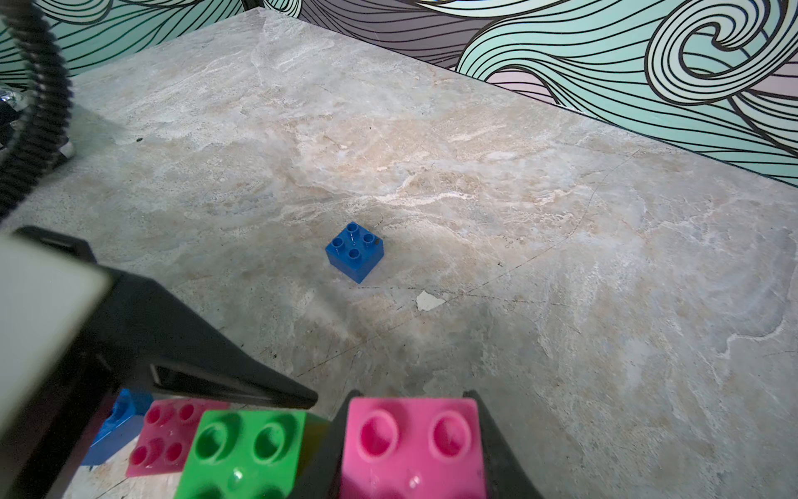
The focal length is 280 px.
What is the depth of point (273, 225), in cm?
24.6
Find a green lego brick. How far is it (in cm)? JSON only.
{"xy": [253, 449], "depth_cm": 7.7}
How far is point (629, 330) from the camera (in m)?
0.207
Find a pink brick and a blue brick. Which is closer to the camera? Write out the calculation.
Pink brick: at (414, 440), depth ~ 6.5 cm
Blue brick: at (355, 250), depth ~ 20.9 cm
Comparison: 6.5 < 20.9
Closer to the camera: pink brick
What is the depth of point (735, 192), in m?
0.295
